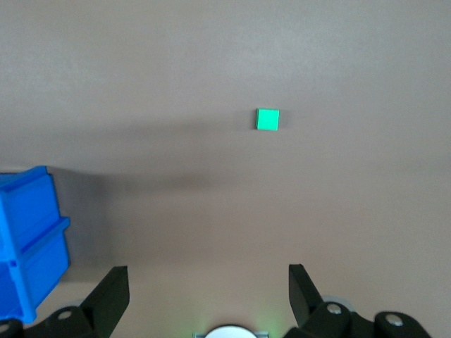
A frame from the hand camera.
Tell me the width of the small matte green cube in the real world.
Roughly 0.037 meters.

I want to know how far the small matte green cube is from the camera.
Looks like 0.481 meters.

